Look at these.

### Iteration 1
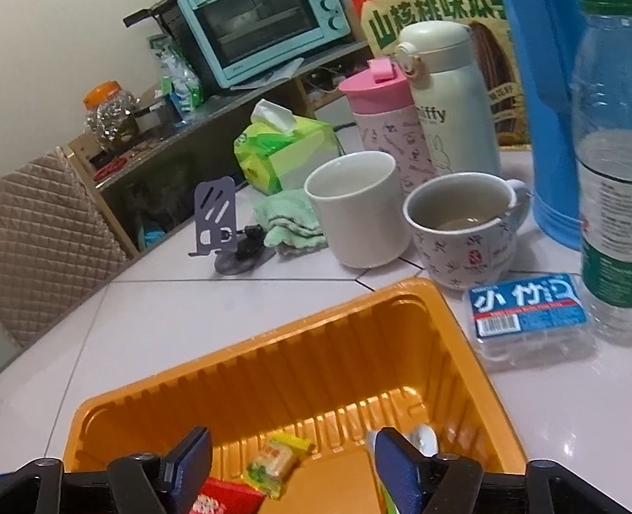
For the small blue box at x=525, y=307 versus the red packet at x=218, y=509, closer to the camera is the red packet.
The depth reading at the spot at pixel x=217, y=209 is 18.4 inches.
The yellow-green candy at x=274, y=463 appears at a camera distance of 10.1 inches.

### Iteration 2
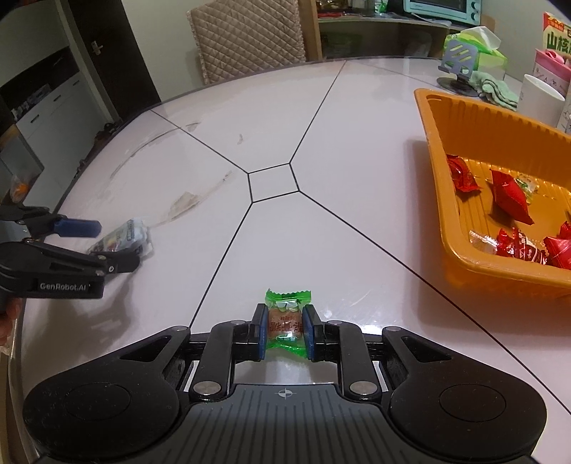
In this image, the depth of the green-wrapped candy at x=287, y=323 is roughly 5.4 inches.
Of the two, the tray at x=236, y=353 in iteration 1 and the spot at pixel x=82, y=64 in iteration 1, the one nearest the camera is the tray at x=236, y=353 in iteration 1.
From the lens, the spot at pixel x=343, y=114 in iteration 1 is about 47.8 inches away.
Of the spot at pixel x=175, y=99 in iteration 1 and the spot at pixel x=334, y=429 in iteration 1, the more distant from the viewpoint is the spot at pixel x=175, y=99 in iteration 1.
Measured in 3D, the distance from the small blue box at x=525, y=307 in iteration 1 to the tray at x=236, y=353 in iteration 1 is 7.6 inches.
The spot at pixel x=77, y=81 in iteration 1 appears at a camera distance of 44.0 inches.
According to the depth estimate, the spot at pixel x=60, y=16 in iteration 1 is 40.5 inches from the camera.
